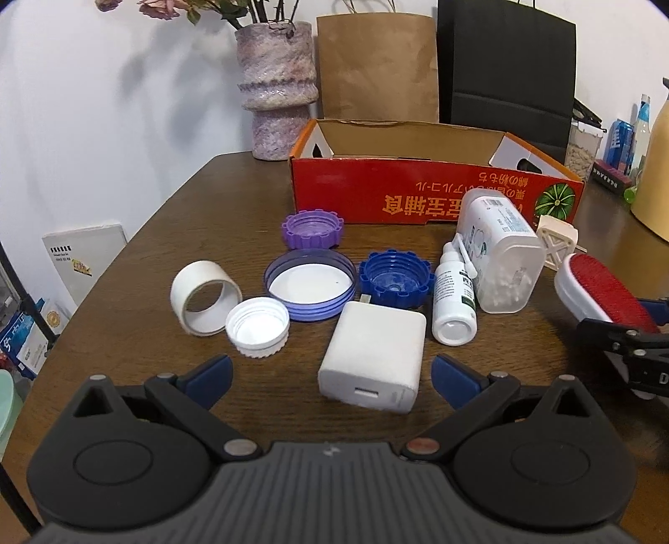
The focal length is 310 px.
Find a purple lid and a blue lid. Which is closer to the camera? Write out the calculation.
Purple lid: at (312, 227), depth ≈ 27.5 cm
Blue lid: at (395, 278), depth ≈ 22.7 cm
Compare the depths: 22.7 < 27.5
Closer: blue lid
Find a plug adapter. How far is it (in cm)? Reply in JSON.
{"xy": [556, 245], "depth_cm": 23.3}
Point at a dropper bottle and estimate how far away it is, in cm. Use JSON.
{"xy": [454, 301], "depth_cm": 18.0}
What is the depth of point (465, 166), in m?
0.259
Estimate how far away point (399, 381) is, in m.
0.139
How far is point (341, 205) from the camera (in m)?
0.296
